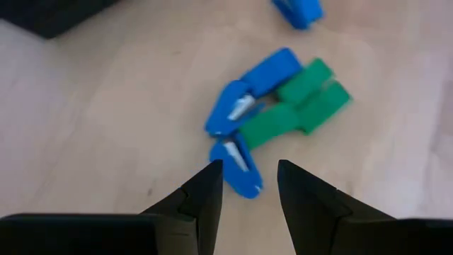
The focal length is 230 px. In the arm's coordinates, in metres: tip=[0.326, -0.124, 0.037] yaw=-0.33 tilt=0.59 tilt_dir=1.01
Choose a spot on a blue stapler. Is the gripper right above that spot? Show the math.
Blue stapler: at (230, 151)
Going straight down, the gripper lands at: (237, 172)
Offset right in the picture ≈ -0.005 m
Offset up in the picture ≈ 0.013 m
Picture right, in the arm's axes = (cos(yaw), sin(yaw)) = (cos(-0.33), sin(-0.33)) = (0.946, -0.324)
Picture up, in the arm's axes = (-sin(yaw), cos(yaw)) = (0.324, 0.946)
Move = offset right * picture right + offset up * picture up = -0.005 * (0.946, -0.324) + 0.013 * (0.324, 0.946) = (-0.001, 0.014) m
Target = tip + move = (0.326, -0.124) + (-0.001, 0.014) = (0.325, -0.110) m
Length of the move = sqrt((-0.001)^2 + 0.014^2) = 0.014 m
Lined up (within 0.02 m)? 0.014 < 0.02, so yes
